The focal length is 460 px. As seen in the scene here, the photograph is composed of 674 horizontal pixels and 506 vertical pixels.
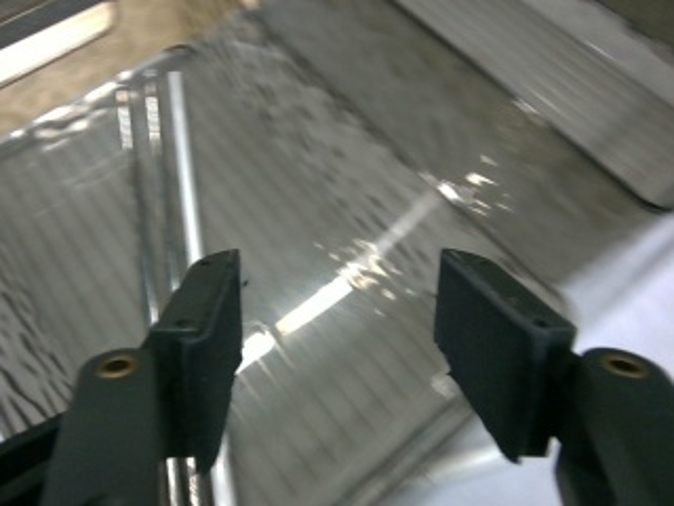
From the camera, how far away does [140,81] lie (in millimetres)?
269

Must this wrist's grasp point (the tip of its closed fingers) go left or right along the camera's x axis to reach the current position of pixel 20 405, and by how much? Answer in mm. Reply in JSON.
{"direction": "left", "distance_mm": 99}

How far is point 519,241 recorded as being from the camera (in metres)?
0.226

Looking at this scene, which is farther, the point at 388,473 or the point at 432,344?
the point at 432,344

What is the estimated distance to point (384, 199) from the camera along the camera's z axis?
0.246m

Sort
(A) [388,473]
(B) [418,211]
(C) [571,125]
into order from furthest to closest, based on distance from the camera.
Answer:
1. (C) [571,125]
2. (B) [418,211]
3. (A) [388,473]

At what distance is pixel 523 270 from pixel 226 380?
0.616 ft

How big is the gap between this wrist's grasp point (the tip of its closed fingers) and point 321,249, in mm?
117

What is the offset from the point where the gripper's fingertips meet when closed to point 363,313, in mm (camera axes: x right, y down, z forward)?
(11, 21, 104)

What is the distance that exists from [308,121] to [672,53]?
0.207 m

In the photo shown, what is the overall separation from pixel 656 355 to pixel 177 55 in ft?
1.001

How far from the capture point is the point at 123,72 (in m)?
0.270

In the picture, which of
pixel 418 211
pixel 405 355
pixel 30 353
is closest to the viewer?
pixel 30 353

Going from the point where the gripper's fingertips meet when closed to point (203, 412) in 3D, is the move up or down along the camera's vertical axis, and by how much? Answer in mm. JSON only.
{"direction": "down", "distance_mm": 18}

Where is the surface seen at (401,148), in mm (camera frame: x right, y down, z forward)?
(35, -58, 258)

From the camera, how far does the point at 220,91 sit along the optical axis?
0.268 metres

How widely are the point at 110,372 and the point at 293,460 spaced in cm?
14.3

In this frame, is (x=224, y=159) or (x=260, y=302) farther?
(x=224, y=159)

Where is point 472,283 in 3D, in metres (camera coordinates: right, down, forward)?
(0.026, 0.006, 0.090)

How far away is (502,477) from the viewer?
0.637 ft

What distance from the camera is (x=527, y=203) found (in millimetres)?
207

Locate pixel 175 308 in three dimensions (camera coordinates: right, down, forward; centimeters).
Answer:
(-2.9, 1.0, 7.9)

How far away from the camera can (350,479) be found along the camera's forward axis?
18.8 cm

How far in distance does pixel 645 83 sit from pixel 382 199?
0.183 m

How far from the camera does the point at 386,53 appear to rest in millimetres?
222

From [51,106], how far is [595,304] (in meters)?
0.313

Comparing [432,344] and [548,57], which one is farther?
[548,57]
